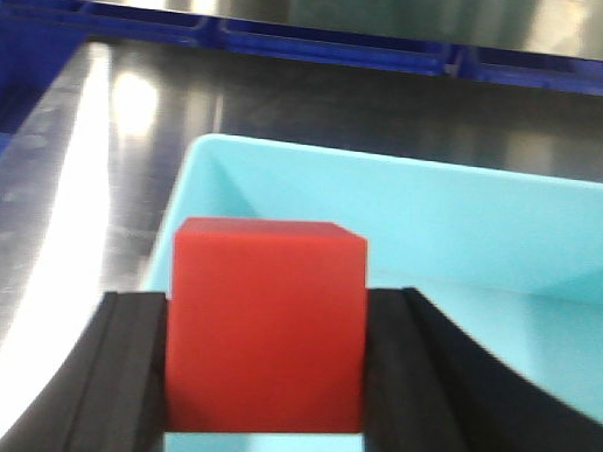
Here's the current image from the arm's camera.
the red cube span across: 0.035 m.
